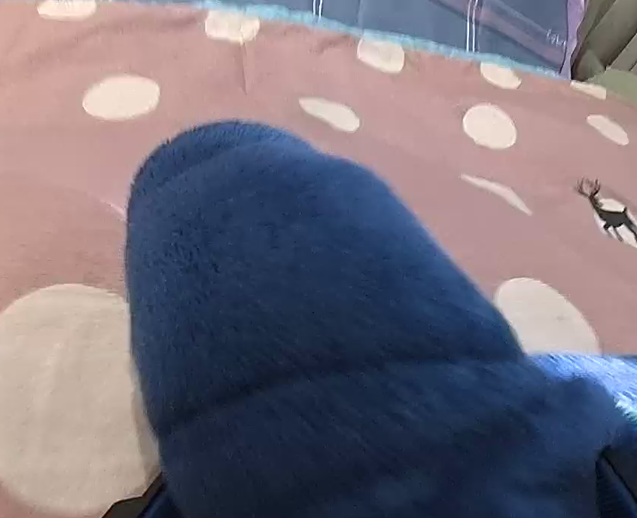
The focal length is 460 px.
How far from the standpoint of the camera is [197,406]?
8.6cm

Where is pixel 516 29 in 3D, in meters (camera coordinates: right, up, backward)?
(0.384, 0.494, -0.820)

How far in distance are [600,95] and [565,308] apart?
0.625 m

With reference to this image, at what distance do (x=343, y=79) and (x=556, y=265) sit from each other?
13.06 inches

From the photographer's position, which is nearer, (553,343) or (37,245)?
(37,245)

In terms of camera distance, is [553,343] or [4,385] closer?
[4,385]

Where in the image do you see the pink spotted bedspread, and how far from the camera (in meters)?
(48,221), 0.163 meters

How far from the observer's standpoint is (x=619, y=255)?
0.380m

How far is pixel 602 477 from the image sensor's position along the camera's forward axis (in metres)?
0.079

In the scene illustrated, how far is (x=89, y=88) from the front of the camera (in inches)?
13.40

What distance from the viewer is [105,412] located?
4.96 inches

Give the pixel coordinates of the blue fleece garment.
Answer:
(342,403)

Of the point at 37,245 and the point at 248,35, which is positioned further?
the point at 248,35

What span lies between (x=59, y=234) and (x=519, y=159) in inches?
18.27

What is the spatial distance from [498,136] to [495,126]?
0.024 meters

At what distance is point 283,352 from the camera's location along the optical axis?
0.274 feet

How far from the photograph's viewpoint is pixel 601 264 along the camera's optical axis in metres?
0.310

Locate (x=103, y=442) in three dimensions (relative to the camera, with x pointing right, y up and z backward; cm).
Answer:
(-6.6, -5.1, -11.9)

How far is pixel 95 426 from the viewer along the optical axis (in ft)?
0.399
